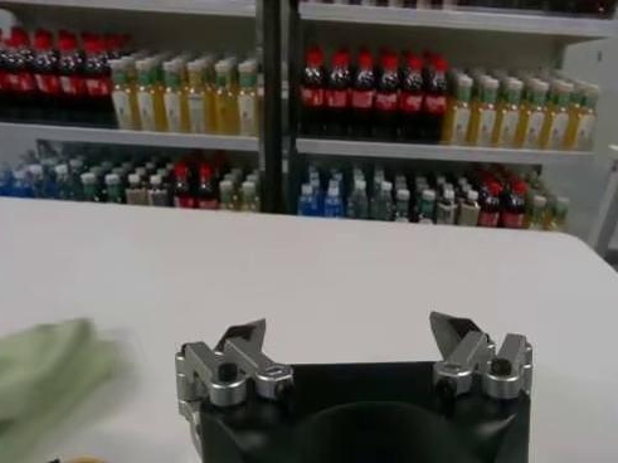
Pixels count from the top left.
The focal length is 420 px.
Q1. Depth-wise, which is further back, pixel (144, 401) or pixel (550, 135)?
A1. For pixel (144, 401) versus pixel (550, 135), the deeper object is pixel (550, 135).

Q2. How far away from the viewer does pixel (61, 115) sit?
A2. Pixel (61, 115) is at a depth of 1.29 meters.

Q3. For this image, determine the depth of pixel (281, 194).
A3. The distance from the camera to pixel (281, 194) is 1.26 meters.

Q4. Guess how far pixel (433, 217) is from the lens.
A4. The estimated depth of pixel (433, 217) from the camera is 1.30 meters.

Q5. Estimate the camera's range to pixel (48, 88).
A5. In this image, the depth of pixel (48, 88) is roughly 1.25 meters.

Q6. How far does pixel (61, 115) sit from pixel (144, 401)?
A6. In the real scene, pixel (144, 401) and pixel (61, 115) are separated by 1.27 meters, point to point.

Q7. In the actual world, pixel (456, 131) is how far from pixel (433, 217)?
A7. The 3D distance between pixel (456, 131) and pixel (433, 217) comes to 0.27 meters.

